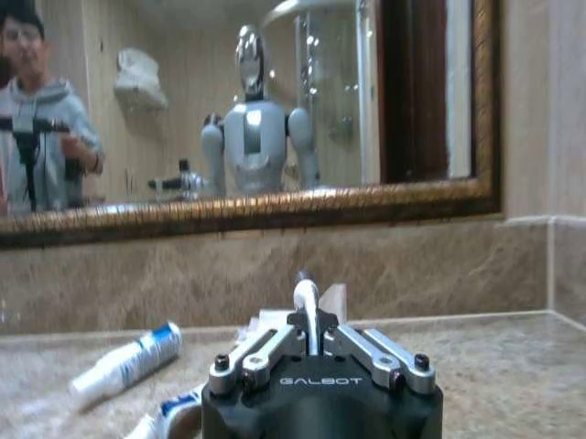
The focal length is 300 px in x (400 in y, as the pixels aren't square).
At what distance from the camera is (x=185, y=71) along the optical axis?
5.243ft

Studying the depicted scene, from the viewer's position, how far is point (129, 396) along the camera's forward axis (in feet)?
1.217

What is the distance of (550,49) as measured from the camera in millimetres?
497

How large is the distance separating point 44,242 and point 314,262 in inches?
19.94

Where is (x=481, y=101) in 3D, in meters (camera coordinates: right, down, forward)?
(0.322, -0.159, 0.509)

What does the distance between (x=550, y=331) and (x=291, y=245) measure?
1.345ft

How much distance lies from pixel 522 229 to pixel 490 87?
0.624 ft

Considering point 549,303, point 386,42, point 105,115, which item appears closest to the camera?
point 549,303

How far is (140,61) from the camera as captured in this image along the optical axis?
4.666 feet

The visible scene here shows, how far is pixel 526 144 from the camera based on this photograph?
1.638 ft

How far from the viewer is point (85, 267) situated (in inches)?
21.90

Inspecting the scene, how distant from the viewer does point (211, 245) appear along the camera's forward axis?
0.539 meters

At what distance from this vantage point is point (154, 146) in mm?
1608

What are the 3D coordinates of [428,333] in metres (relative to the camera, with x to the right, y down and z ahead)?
(0.210, 0.129, 0.467)

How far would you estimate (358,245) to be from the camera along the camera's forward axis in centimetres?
52.1

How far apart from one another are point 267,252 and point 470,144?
0.380m

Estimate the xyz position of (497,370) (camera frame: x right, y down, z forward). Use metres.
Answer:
(0.251, 0.136, 0.363)

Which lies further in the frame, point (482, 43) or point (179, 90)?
point (179, 90)

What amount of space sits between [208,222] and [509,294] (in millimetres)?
532

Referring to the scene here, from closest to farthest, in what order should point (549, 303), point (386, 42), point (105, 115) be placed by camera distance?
point (549, 303), point (386, 42), point (105, 115)

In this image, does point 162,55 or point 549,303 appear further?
point 162,55

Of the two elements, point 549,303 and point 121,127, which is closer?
point 549,303

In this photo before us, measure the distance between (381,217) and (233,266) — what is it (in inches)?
10.64
